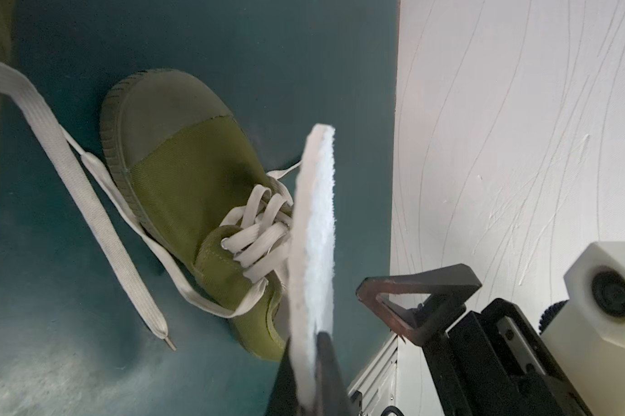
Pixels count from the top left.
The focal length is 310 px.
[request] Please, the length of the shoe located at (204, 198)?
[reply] around 7.1 in
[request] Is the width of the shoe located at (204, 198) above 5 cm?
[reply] yep
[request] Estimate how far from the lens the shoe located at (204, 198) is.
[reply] around 8.1 in
